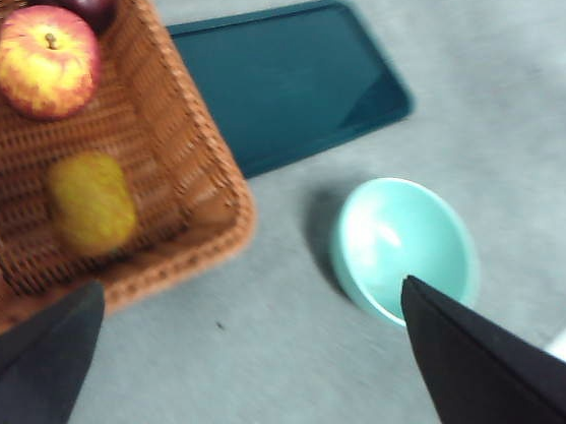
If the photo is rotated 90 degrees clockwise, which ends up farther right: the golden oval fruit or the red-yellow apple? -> the red-yellow apple
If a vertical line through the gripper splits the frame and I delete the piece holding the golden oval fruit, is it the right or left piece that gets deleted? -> left
